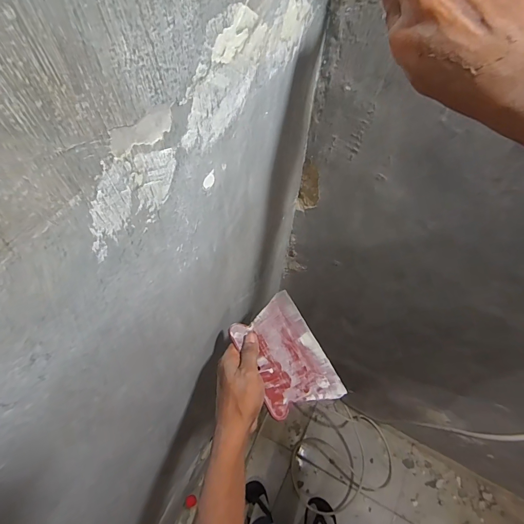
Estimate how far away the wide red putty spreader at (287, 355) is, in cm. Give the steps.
Endpoints: (275, 293), (337, 399)
True size ≈ 17.4 cm
Apparent size = √((337 - 275)² + (399 - 293)²) = 123 px
Focal length ≈ 340 px
Distance from the camera = focal length × true size / apparent size = 340 × 17.4 / 123 = 48.1 cm
